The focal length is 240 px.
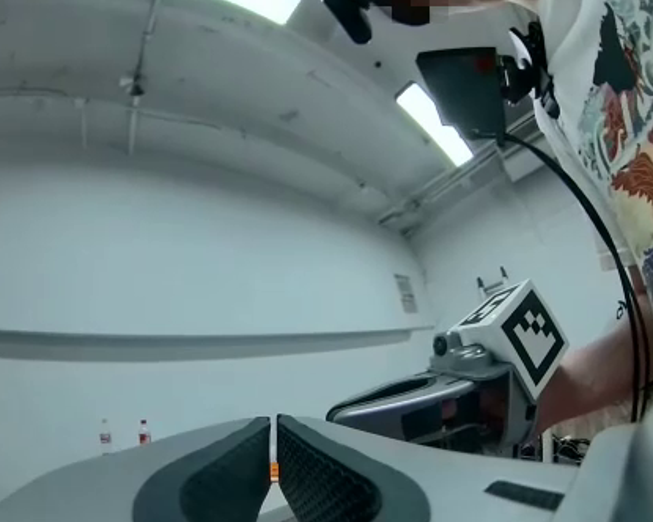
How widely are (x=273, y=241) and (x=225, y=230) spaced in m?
0.444

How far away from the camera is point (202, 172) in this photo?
6.408 ft

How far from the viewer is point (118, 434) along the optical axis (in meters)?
0.837

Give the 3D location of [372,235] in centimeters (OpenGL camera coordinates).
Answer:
(60.8, 34.8, -326.9)

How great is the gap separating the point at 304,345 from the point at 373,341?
3.145 ft

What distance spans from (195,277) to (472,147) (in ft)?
9.804

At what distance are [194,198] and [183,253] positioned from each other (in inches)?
21.58

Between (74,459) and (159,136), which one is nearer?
(74,459)

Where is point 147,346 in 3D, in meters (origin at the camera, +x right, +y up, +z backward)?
(-1.155, -0.543, -1.199)

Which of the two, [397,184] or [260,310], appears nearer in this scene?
[260,310]

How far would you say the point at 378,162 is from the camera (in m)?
2.854

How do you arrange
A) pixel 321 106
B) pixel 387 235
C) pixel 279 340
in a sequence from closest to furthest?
pixel 279 340, pixel 321 106, pixel 387 235

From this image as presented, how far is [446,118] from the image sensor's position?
189.7cm

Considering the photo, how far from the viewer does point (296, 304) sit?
6.520 ft

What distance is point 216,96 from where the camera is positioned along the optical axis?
170.6cm

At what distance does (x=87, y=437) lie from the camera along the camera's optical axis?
701 mm

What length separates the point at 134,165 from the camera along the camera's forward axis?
154.4 cm

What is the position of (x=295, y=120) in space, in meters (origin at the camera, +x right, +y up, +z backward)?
(-0.247, 1.343, -2.146)

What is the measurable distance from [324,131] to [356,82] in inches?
22.60

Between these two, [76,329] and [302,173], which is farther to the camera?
[302,173]

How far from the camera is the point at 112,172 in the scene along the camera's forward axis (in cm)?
139.6

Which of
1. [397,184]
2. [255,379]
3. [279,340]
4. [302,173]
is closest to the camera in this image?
[255,379]

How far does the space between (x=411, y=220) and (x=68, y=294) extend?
158.51 inches
